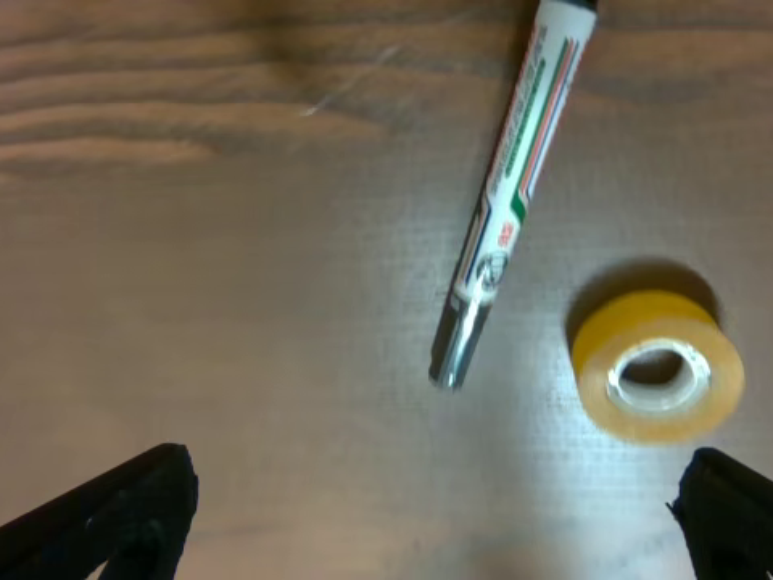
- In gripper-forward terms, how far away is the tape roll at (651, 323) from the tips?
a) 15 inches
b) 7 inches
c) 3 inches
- c
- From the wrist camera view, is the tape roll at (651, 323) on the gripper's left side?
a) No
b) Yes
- a
